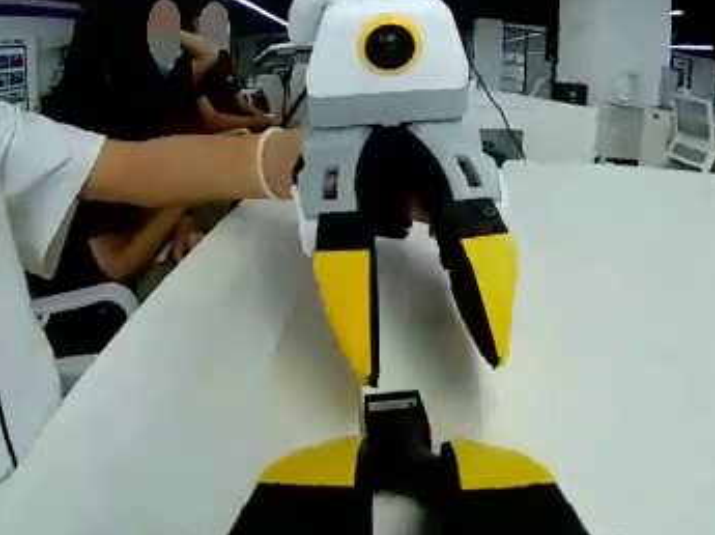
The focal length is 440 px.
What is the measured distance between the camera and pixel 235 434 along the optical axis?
0.15m

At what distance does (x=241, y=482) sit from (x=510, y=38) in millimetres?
5881

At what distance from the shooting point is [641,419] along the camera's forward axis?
0.420 ft

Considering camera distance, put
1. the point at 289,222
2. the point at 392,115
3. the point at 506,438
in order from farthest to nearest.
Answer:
1. the point at 289,222
2. the point at 392,115
3. the point at 506,438

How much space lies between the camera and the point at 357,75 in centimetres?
18.9

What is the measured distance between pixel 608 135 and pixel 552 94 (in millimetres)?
888

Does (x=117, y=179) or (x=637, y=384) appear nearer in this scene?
(x=637, y=384)

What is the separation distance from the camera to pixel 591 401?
143 mm

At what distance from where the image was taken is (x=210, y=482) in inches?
5.11

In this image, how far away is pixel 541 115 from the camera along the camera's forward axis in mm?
1880

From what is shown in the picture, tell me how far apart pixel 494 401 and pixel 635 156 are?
452.6cm

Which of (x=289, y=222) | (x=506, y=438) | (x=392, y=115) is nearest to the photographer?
(x=506, y=438)

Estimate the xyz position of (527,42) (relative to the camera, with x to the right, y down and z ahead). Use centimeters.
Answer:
(209.2, -287.6, 471.6)

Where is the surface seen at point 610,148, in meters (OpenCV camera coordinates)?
(2.585, -1.238, 3.844)

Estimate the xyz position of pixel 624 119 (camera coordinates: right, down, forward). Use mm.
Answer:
(2640, -1494, 3592)

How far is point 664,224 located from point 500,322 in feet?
0.94

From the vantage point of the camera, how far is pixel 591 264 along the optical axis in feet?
0.82

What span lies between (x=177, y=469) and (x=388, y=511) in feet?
0.25

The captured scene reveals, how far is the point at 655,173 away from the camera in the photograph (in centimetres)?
51.7

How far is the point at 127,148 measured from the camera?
383mm

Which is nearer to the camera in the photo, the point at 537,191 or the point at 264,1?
the point at 537,191

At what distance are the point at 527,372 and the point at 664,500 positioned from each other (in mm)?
80

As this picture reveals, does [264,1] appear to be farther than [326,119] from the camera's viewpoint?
Yes
